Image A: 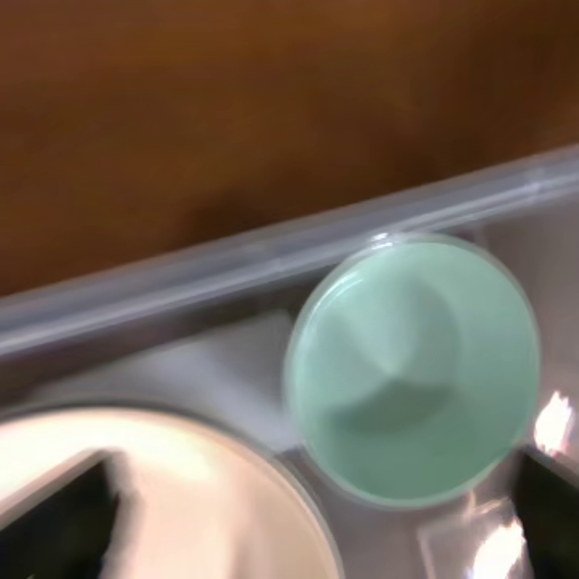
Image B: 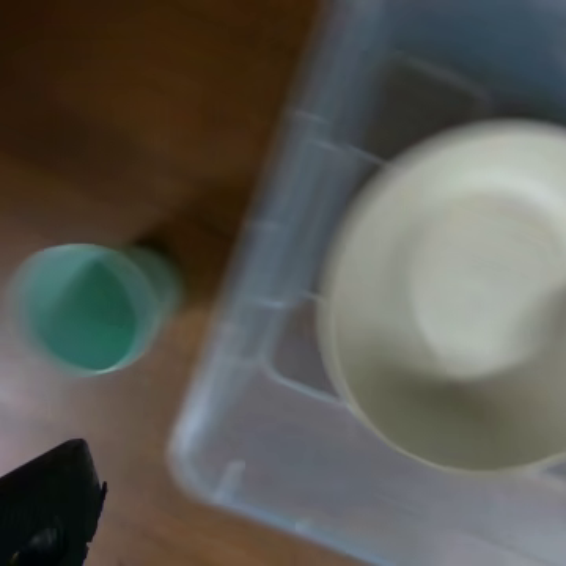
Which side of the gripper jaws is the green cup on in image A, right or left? right
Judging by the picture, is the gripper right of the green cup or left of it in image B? right
